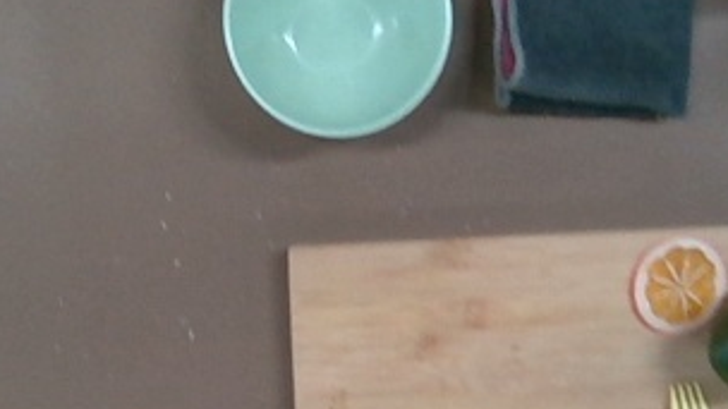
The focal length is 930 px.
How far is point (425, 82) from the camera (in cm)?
48.9
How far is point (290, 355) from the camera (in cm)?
57.1
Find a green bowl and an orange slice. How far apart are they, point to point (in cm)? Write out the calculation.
Green bowl: pixel (338, 10), depth ≈ 52.1 cm
Orange slice: pixel (678, 278), depth ≈ 55.1 cm
Difference across the image ≈ 25.3 cm
Depth difference = 55.1 − 52.1 = 3.0 cm
Distance = √(difference across the image² + depth difference²) = √(25.3² + 3.0²) = 25.5 cm
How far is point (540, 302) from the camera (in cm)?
55.4
